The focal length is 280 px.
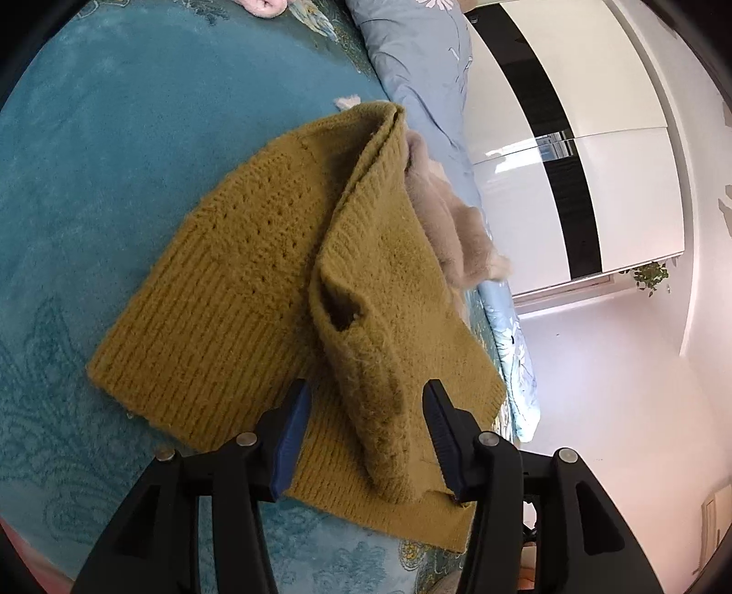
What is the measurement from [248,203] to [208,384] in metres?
0.085

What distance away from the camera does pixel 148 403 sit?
72mm

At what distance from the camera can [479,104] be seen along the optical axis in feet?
4.215

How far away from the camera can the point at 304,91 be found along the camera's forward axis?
0.217 meters

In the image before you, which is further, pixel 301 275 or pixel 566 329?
pixel 566 329

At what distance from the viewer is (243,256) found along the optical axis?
0.117m

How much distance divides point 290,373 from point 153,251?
83 mm

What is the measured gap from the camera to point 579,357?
240.1cm

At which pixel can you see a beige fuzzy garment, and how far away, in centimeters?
(448, 228), 30.6 centimeters

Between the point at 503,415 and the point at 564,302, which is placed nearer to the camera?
the point at 503,415

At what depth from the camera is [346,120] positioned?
6.75 inches

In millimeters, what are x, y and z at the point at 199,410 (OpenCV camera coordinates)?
(-62, 36, 88)

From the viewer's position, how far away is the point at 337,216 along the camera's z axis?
0.483ft

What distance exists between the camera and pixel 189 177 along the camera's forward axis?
0.106 meters

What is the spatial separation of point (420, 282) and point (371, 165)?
102mm

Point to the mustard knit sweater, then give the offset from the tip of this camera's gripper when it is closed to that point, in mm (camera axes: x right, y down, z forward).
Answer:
(274, 283), offset (-42, -49, -4)

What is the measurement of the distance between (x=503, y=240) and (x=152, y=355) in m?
2.056

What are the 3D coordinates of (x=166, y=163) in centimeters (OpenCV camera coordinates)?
(-9.4, -7.2, 9.4)

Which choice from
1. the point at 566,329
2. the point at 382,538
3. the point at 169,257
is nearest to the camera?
the point at 169,257
